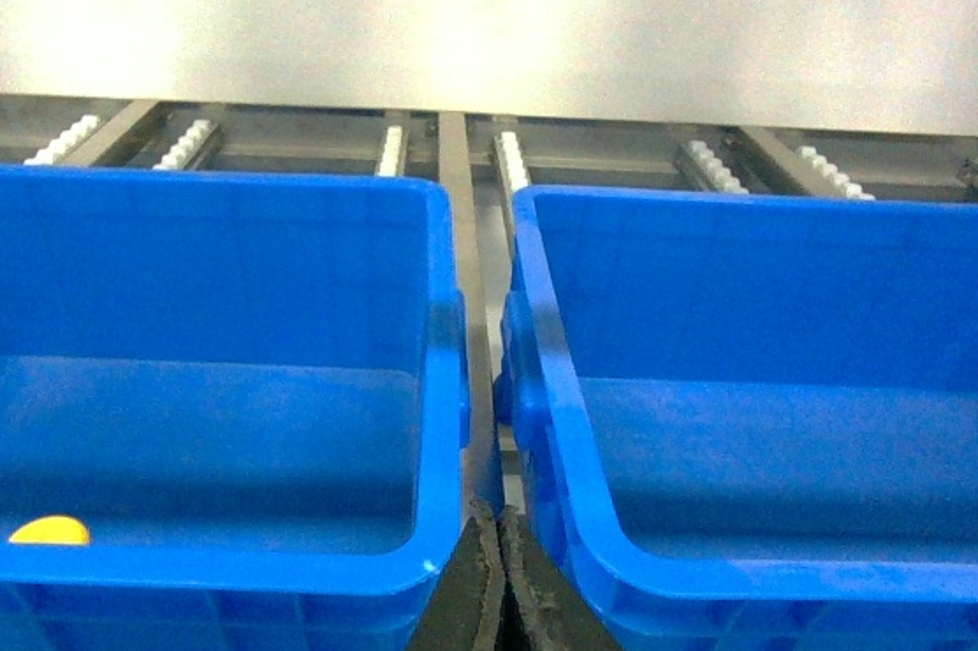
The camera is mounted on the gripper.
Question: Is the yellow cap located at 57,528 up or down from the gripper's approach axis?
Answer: down

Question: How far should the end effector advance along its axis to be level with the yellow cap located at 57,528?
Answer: 17.3 centimeters

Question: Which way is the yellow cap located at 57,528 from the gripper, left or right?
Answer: left

